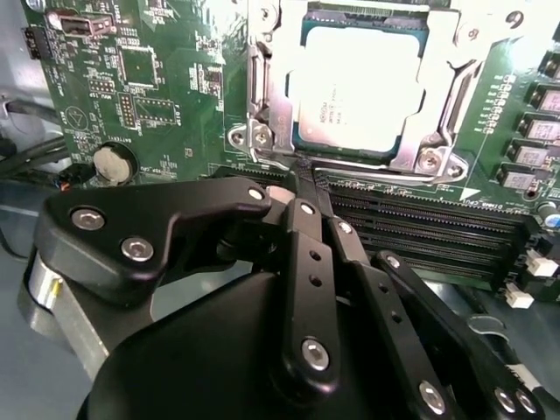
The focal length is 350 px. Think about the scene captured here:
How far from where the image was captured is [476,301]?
6.70 inches

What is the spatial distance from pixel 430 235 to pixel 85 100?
17.5 cm

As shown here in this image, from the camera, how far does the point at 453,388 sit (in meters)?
0.084

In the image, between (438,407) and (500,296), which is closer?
(438,407)

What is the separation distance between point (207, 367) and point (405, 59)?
113 mm

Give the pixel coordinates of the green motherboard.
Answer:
(167,79)

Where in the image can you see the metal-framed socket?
(263,131)

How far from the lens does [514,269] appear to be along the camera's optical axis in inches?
5.80

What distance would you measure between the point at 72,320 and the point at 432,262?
0.154 metres

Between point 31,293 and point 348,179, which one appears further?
point 348,179

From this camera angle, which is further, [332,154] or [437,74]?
[332,154]

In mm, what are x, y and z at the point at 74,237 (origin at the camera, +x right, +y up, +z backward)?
(-39, -6, -66)

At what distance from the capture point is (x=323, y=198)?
135 millimetres

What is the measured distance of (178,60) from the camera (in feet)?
0.472

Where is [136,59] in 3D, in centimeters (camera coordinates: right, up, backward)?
(-6.1, 6.4, -14.8)

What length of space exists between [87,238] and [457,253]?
15.5 centimetres

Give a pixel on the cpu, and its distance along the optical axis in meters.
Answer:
(359,87), 0.127 meters

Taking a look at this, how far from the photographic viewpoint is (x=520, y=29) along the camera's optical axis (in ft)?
0.367

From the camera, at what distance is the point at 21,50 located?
0.566ft

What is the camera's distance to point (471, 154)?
13.8cm
